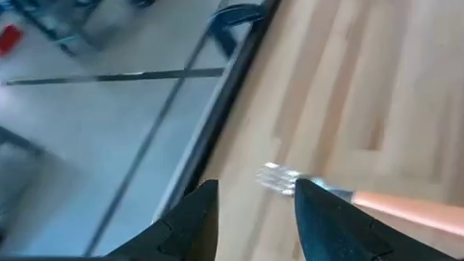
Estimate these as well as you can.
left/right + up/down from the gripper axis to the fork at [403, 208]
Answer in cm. 12.2 centimeters to the right, then 7.5 centimeters down.
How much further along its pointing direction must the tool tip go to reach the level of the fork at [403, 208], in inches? 4.3 inches.
